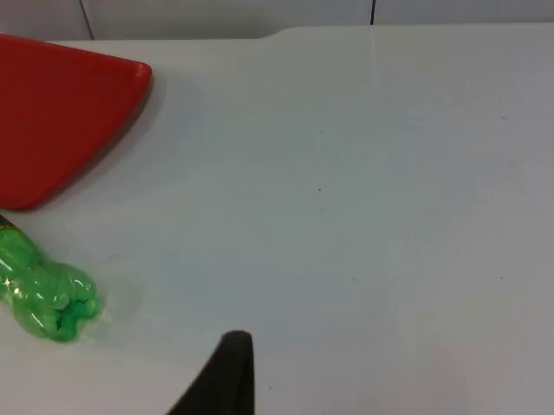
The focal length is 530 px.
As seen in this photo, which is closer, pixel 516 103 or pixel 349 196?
pixel 349 196

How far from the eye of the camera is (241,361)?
10.0cm

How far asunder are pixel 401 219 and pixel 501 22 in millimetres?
394

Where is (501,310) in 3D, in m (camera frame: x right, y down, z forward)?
(0.183, 0.072, 0.433)

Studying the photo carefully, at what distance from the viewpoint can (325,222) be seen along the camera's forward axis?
19.76 inches

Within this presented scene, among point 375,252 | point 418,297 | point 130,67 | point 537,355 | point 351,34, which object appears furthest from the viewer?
point 351,34

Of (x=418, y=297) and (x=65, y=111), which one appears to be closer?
(x=418, y=297)

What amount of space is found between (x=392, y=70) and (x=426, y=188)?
201mm

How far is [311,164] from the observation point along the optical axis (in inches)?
21.82

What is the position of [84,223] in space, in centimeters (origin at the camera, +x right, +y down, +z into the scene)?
(-18.7, 0.1, 51.7)

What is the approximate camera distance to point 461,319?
1.410ft

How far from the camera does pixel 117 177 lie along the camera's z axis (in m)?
0.555

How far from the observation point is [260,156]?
56.6cm

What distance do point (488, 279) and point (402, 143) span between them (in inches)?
7.20

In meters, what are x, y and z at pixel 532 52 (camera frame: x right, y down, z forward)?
(0.319, -0.212, 0.662)

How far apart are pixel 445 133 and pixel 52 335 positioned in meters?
0.433

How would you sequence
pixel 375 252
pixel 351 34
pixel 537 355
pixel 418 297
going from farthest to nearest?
pixel 351 34 → pixel 375 252 → pixel 418 297 → pixel 537 355

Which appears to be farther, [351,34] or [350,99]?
[351,34]

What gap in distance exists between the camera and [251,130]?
59.4 cm

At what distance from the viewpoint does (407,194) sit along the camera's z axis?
521mm

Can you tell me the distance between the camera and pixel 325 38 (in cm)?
70.8

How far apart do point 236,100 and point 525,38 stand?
0.380 m
